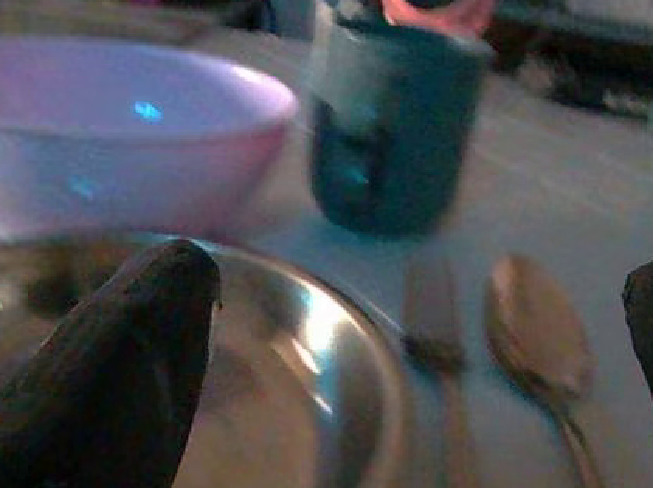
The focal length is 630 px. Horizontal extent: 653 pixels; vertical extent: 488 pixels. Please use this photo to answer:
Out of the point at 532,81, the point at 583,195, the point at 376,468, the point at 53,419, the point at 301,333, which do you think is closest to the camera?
the point at 53,419

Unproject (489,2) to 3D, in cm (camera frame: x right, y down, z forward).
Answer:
(16.6, -24.7, 62.7)

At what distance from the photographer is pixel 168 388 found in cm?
7.9

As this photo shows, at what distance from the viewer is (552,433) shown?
18.3 centimetres

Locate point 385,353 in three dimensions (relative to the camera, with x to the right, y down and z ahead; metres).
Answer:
(0.017, 0.031, 0.177)

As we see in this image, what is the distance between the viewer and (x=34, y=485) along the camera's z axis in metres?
0.058

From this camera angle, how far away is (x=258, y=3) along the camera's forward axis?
2.792 feet

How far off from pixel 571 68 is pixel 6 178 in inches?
22.99

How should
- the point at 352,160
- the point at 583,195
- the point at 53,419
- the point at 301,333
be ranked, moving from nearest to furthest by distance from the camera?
the point at 53,419 → the point at 301,333 → the point at 352,160 → the point at 583,195

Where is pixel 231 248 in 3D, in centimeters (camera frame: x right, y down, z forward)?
(-3.0, 0.1, 20.2)

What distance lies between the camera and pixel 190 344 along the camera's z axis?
8.6cm

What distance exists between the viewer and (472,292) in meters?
0.257

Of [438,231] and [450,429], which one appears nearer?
[450,429]

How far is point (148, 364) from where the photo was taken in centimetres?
7.4

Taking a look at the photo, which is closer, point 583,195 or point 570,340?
point 570,340

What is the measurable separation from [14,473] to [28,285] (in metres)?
0.148

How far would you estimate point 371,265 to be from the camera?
270mm

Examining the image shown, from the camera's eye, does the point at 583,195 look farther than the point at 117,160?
Yes

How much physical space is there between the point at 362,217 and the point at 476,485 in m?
0.145

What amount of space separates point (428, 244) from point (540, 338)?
90mm

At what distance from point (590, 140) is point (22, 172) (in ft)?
1.484

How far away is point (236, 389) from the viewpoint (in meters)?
0.182
